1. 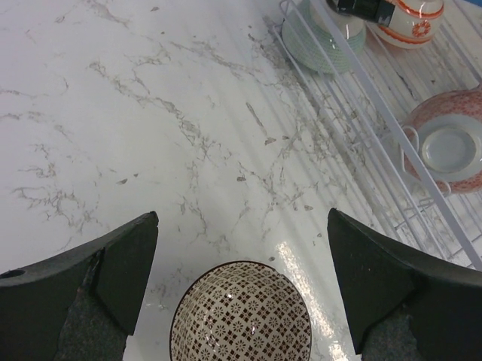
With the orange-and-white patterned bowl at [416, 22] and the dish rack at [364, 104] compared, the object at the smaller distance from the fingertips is the dish rack.
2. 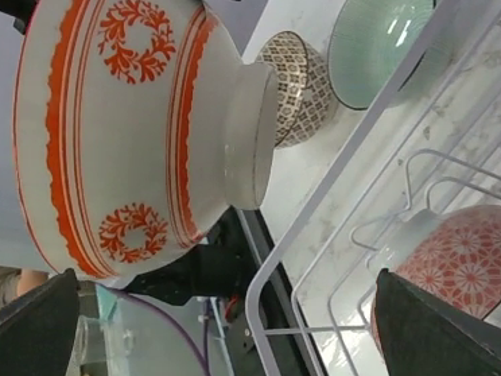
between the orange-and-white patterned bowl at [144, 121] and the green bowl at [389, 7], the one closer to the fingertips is the orange-and-white patterned bowl.
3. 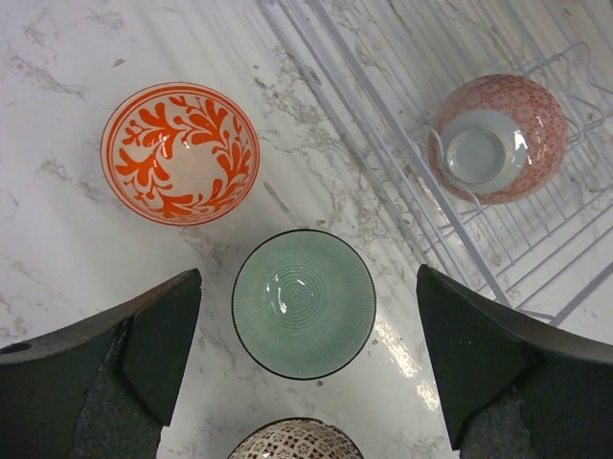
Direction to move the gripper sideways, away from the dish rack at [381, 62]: left.
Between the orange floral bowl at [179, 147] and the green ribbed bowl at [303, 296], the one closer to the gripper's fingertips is the green ribbed bowl.
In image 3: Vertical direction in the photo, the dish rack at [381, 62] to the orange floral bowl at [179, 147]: down.
